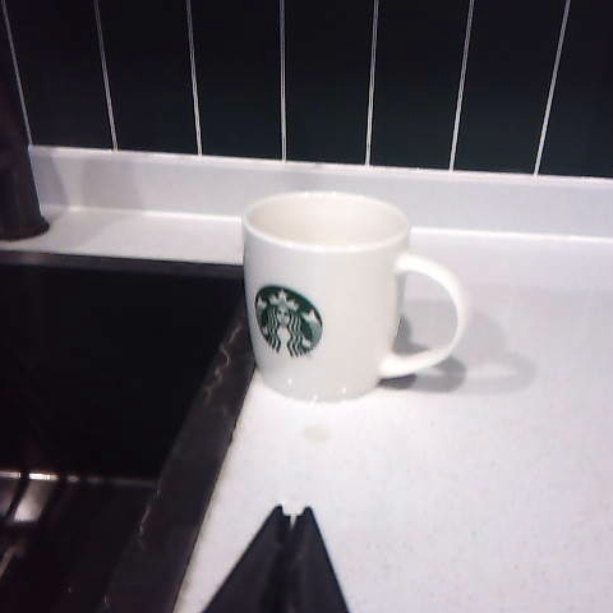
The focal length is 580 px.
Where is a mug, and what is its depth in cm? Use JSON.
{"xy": [328, 295], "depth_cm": 27.2}
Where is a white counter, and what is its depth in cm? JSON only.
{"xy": [552, 459], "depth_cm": 27.7}
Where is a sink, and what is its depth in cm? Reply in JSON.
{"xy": [67, 382], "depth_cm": 47.4}
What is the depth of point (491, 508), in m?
0.248
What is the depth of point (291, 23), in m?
0.485
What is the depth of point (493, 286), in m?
0.448
